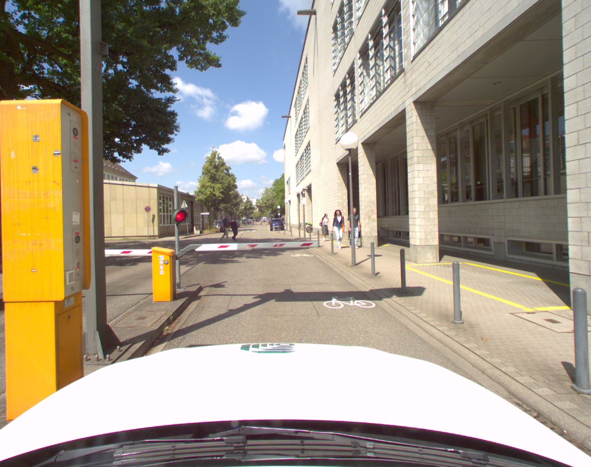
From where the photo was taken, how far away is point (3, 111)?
211cm

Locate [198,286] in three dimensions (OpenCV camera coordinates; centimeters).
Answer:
(-204, 109, 673)

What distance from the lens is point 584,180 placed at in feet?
16.4

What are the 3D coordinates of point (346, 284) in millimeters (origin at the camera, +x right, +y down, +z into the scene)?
(1090, 1115, 7677)

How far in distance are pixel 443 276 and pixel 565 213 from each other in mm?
3109

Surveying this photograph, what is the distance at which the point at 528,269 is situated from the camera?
880cm

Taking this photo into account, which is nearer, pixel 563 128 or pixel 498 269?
pixel 563 128

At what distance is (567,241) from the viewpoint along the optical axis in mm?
5308

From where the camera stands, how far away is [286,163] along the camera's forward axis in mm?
68327

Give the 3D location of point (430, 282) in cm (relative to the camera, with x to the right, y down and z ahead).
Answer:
(281, 102, 745)

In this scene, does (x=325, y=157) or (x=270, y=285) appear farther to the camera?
(x=325, y=157)

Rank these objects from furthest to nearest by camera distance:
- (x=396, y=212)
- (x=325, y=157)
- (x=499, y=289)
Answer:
(x=325, y=157), (x=396, y=212), (x=499, y=289)

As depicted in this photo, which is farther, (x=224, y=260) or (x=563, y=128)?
(x=224, y=260)

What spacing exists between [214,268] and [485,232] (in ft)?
28.4

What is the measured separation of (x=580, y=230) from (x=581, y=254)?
1.11 feet

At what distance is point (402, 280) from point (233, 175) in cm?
4300

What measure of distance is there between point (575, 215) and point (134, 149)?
1892 cm

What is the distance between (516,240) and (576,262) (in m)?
5.78

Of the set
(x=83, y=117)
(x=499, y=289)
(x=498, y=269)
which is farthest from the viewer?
(x=498, y=269)

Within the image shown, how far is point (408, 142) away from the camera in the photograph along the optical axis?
411 inches

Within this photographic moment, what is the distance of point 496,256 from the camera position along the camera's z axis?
1087cm

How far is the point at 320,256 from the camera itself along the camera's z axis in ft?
43.1

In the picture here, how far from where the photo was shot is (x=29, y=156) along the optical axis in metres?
2.17
